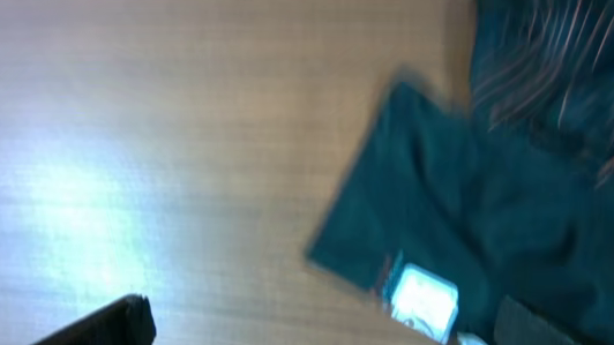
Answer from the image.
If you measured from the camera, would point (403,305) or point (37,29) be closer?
Point (403,305).

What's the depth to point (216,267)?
~25.5 cm.

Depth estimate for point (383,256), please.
~24.5 cm.

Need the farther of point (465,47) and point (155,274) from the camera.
Point (465,47).

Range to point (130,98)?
~31.9 cm.

